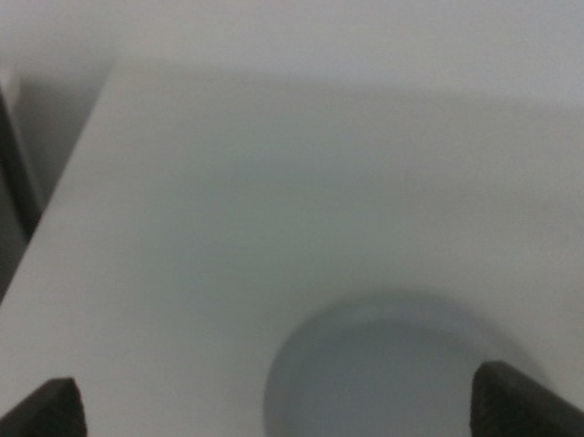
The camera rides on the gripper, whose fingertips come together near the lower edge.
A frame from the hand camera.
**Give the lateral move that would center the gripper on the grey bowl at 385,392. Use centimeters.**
7.3 cm to the right

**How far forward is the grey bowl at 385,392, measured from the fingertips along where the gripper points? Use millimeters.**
243 mm

